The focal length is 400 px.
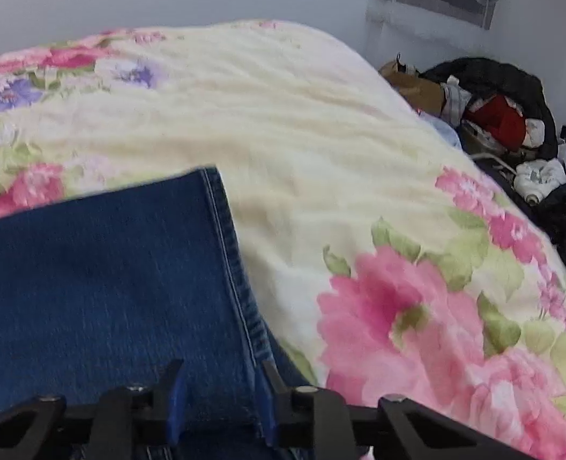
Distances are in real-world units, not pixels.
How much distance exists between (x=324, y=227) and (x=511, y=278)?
0.154 meters

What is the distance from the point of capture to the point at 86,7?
139.5cm

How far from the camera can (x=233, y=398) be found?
0.159 meters

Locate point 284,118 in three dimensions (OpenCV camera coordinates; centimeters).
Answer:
(0.4, -11.9, 41.9)

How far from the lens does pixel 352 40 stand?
1854 millimetres

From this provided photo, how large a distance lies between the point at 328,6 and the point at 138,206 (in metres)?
1.836

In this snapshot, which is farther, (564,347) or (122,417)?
(564,347)

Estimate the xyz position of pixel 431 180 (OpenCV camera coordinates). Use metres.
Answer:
(0.139, -0.048, 0.355)

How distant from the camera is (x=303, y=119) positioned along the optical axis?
16.68 inches

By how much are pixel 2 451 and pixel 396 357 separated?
218mm

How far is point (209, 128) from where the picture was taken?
382 mm

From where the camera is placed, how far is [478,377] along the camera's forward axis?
0.710 ft

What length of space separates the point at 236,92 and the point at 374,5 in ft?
5.556

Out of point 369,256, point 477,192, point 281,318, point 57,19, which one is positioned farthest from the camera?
point 57,19

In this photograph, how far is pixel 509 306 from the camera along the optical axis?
261 millimetres

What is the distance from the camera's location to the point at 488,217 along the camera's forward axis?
0.316 m

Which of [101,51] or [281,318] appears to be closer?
[281,318]

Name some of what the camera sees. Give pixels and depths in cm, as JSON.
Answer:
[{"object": "stitched leg hem", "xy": [228, 247], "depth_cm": 22.8}, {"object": "pants", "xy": [41, 290], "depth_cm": 20.4}]
